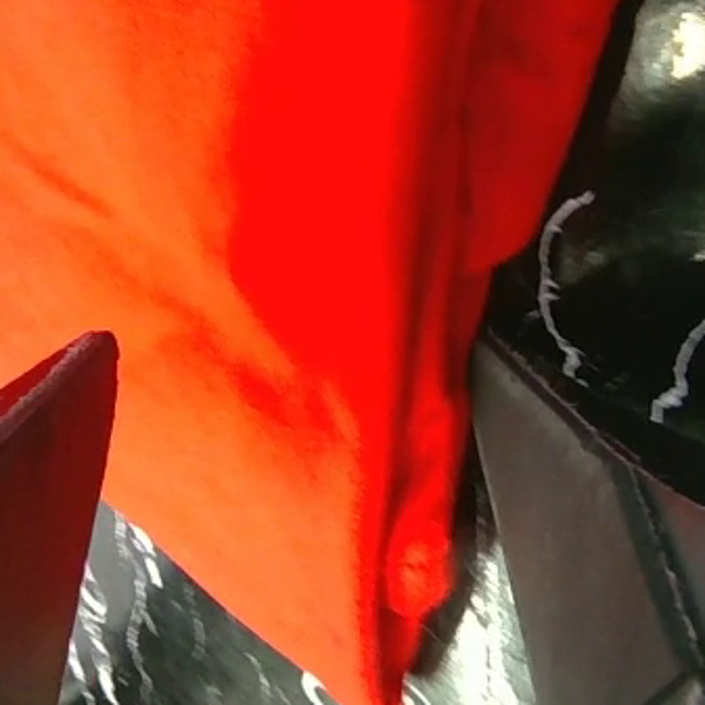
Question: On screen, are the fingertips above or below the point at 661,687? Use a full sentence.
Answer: The fingertips appear above the point at 661,687 in the camera image.

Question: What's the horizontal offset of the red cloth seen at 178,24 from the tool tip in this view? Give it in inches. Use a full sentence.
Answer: With respect to the gripper tips, the lateral displacement of the red cloth seen at 178,24 is 0.8 in to the left.

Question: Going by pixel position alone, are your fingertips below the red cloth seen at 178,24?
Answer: Yes.

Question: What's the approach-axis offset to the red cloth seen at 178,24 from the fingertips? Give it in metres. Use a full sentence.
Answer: Along the tool axis, the red cloth seen at 178,24 sits beyond the tool tip by 0.043 m.

